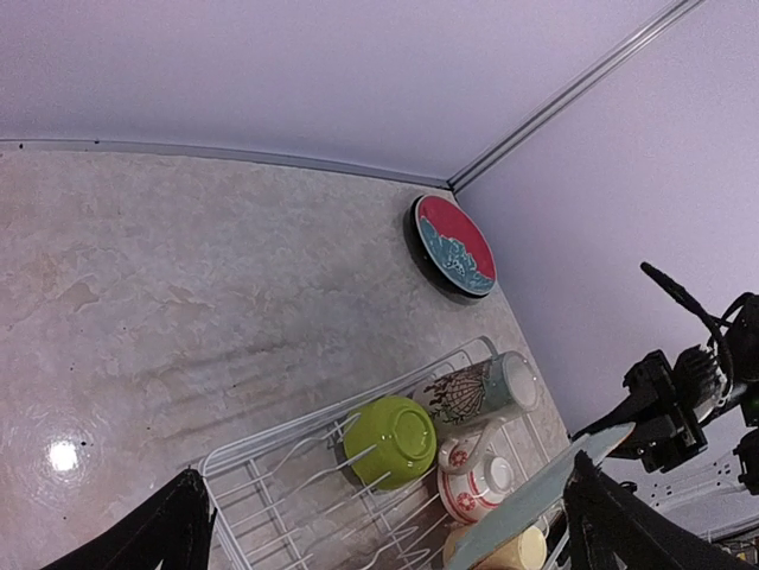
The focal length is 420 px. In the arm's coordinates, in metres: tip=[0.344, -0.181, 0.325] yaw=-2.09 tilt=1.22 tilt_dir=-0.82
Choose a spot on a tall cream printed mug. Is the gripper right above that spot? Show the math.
Tall cream printed mug: at (467, 403)
Where the gripper would land: (161, 523)
Offset right in the image ≈ 0.284 m
Offset up in the image ≈ 0.156 m
Image right, in the arm's axes = (cos(yaw), sin(yaw)) = (cos(-2.09), sin(-2.09)) = (-0.496, -0.868)
Image up, in the arm's axes = (-sin(yaw), cos(yaw)) = (0.868, -0.496)
Move = offset right · image right + offset up · image up = 0.284 · (-0.496, -0.868) + 0.156 · (0.868, -0.496) = (-0.005, -0.324) m
Target = tip + move = (0.344, -0.181) + (-0.005, -0.324) = (0.339, -0.505) m
Distance to move = √((-0.005)² + (-0.324)²) = 0.324 m
Lined up (within 0.02 m)? 0.324 ≥ 0.02, so no
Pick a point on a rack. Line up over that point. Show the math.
Rack: at (293, 505)
Where the gripper would land: (161, 523)
Offset right in the image ≈ 0.130 m
Offset up in the image ≈ 0.041 m
Image right, in the arm's axes = (cos(yaw), sin(yaw)) = (cos(-2.09), sin(-2.09)) = (-0.496, -0.868)
Image up, in the arm's axes = (-sin(yaw), cos(yaw)) = (0.868, -0.496)
Move = offset right · image right + offset up · image up = 0.130 · (-0.496, -0.868) + 0.041 · (0.868, -0.496) = (-0.029, -0.133) m
Target = tip + move = (0.344, -0.181) + (-0.029, -0.133) = (0.315, -0.314) m
Distance to move = √((-0.029)² + (-0.133)²) = 0.136 m
Lined up before moving (within 0.02 m)? 0.136 ≥ 0.02, so no
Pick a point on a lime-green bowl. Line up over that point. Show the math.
Lime-green bowl: at (394, 422)
Where the gripper would land: (161, 523)
Offset right in the image ≈ 0.203 m
Offset up in the image ≈ 0.129 m
Image right, in the arm's axes = (cos(yaw), sin(yaw)) = (cos(-2.09), sin(-2.09)) = (-0.496, -0.868)
Image up, in the arm's axes = (-sin(yaw), cos(yaw)) = (0.868, -0.496)
Move = offset right · image right + offset up · image up = 0.203 · (-0.496, -0.868) + 0.129 · (0.868, -0.496) = (0.011, -0.240) m
Target = tip + move = (0.344, -0.181) + (0.011, -0.240) = (0.355, -0.421) m
Distance to move = √(0.011² + (-0.240)²) = 0.240 m
Lined up before moving (within 0.02 m)? 0.240 ≥ 0.02, so no
